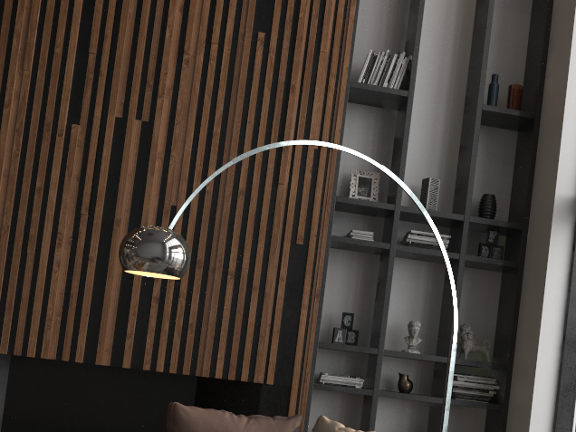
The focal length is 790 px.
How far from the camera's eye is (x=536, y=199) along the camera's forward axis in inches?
221

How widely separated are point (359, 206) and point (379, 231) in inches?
15.2

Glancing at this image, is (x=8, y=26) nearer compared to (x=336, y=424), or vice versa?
(x=336, y=424)

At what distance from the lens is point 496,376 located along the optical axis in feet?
18.6

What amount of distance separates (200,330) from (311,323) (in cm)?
73

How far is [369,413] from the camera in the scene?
17.8 feet

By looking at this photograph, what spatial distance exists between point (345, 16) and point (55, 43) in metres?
1.91

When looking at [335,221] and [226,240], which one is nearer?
[226,240]

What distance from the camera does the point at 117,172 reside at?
5342mm

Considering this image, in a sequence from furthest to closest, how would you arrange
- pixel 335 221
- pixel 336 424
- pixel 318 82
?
pixel 335 221 > pixel 318 82 > pixel 336 424

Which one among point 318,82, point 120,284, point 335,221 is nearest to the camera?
point 120,284

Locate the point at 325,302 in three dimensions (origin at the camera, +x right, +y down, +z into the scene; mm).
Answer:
(275, 636, 5799)

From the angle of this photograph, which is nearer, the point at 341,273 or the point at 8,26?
the point at 8,26

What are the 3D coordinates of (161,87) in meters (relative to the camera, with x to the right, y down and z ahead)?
(-0.81, -0.82, 5.42)

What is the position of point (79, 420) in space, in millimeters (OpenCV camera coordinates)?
(-1453, 1420, 5480)

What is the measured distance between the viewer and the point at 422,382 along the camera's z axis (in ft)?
18.9

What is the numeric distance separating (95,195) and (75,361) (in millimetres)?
1083

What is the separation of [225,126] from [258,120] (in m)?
0.22

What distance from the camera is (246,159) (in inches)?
213

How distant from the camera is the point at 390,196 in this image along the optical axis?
583cm

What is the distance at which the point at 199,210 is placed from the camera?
5.35 metres

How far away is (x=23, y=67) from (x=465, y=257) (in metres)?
3.20

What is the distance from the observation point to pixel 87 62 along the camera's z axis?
5449mm
